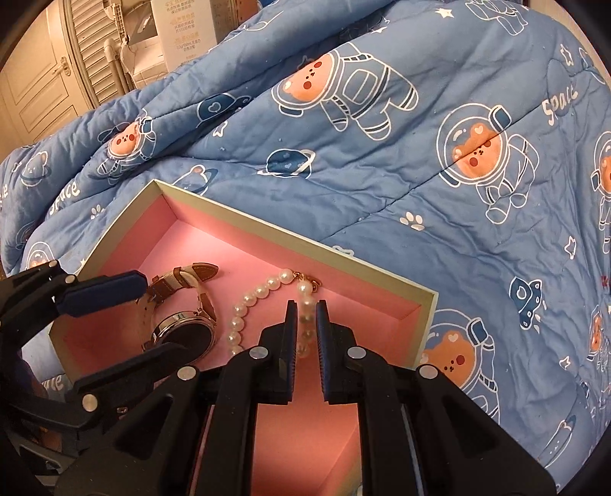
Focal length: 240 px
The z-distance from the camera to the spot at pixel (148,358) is 0.069m.
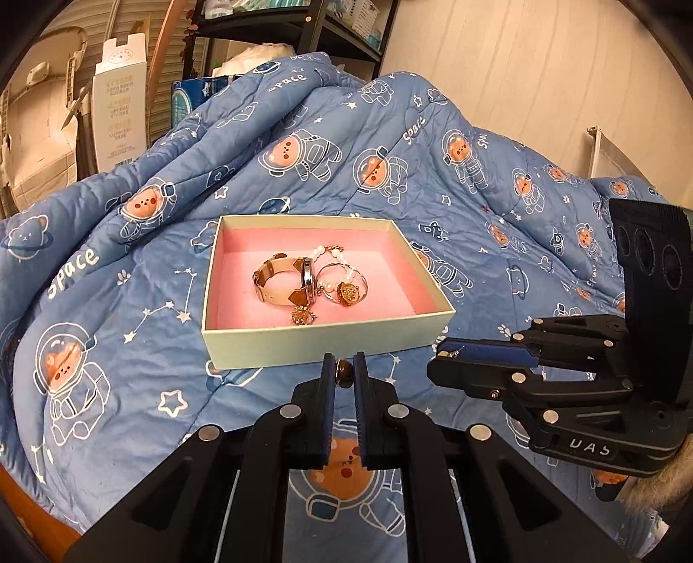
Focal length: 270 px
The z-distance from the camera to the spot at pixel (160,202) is 0.239m.
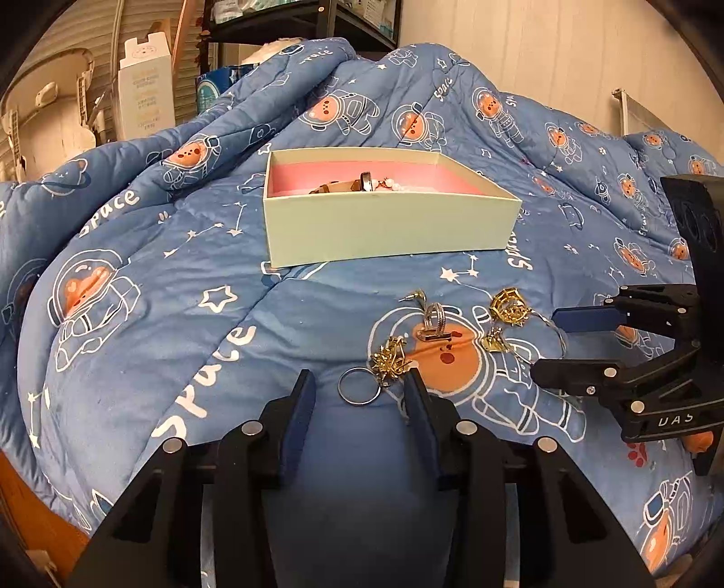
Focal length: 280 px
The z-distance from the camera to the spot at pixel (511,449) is 0.067m.
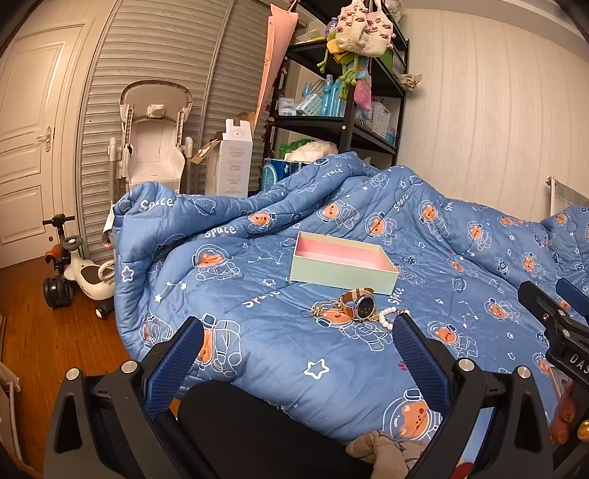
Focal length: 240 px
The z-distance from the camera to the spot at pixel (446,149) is 1.290m.
